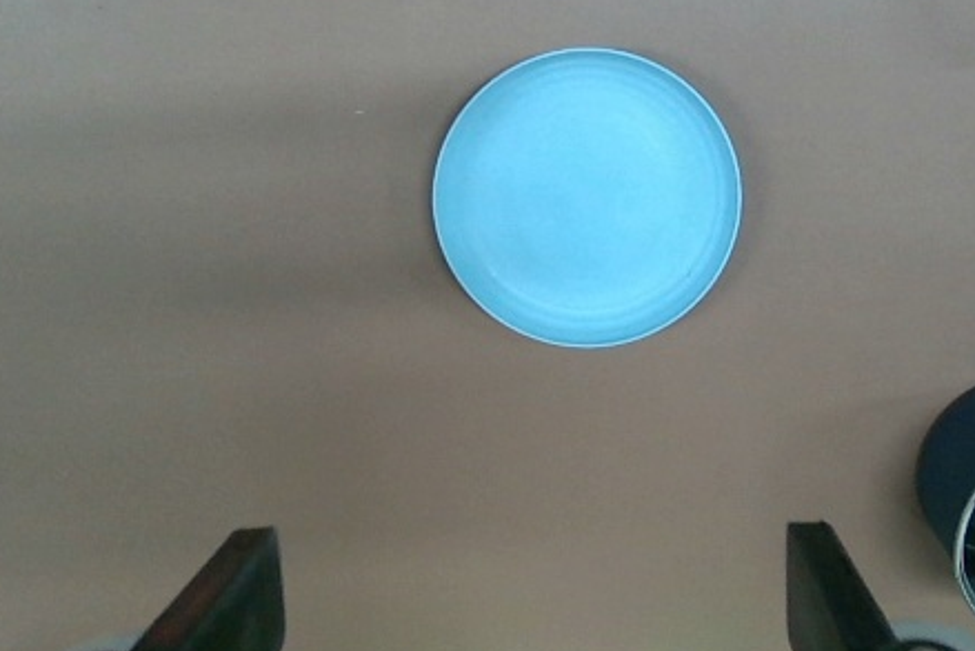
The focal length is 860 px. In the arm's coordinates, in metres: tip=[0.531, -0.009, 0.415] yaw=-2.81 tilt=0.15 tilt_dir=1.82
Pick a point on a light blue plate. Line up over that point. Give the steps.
Light blue plate: at (585, 198)
Spot straight below the gripper: (578, 147)
Error right in the picture: about 0.004 m
Error up in the picture: about -0.034 m
Picture right, in the arm's axes = (cos(yaw), sin(yaw)) = (cos(-2.81), sin(-2.81)) = (-0.946, -0.326)
Picture up, in the arm's axes = (-sin(yaw), cos(yaw)) = (0.326, -0.946)
Move = error right * picture right + error up * picture up = 0.004 * (-0.946, -0.326) + (-0.034) * (0.326, -0.946) = (-0.015, 0.031) m
Goal = tip + move = (0.531, -0.009) + (-0.015, 0.031) = (0.516, 0.022) m
Length of the move = sqrt((-0.015)^2 + 0.031^2) = 0.034 m
Lined up before moving (within 0.02 m)? 0.034 >= 0.02, so no
